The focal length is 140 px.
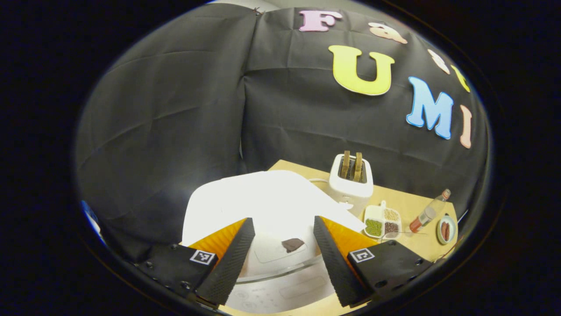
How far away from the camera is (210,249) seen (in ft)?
0.248

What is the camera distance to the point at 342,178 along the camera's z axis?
0.390 meters

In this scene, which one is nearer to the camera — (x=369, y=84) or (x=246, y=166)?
(x=369, y=84)

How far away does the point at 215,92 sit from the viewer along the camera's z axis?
2.002 feet

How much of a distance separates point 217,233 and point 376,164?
78.9 centimetres

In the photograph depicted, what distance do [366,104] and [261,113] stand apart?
598 millimetres

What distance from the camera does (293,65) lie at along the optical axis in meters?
0.594

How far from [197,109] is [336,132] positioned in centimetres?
73.0

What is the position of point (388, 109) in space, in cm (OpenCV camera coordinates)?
(53.6, -28.5, 50.0)

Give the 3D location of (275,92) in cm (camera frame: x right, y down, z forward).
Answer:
(-3.2, -43.5, 70.4)

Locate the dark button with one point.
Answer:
(292, 244)

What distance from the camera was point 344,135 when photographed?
25.87 inches

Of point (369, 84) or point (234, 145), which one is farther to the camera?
point (234, 145)

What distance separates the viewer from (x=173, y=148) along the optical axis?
54.0 cm

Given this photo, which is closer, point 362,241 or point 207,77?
point 362,241

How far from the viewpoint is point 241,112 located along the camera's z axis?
79.6 cm

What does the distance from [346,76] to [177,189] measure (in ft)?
3.694

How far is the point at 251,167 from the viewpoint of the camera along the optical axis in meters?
1.022
